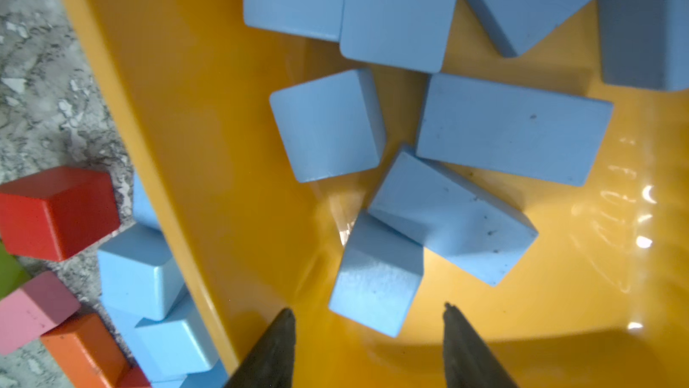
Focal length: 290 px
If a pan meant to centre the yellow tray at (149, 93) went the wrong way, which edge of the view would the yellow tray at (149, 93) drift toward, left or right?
left
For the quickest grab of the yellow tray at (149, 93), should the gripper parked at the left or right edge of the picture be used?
left
